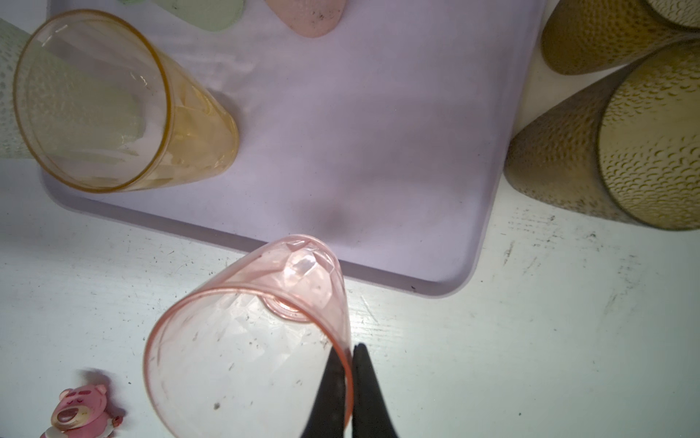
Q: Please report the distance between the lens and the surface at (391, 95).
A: 0.198 meters.
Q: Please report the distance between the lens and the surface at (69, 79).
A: 0.142 meters.
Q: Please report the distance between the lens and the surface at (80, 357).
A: 0.241 meters.
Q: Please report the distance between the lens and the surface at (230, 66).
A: 0.202 meters.
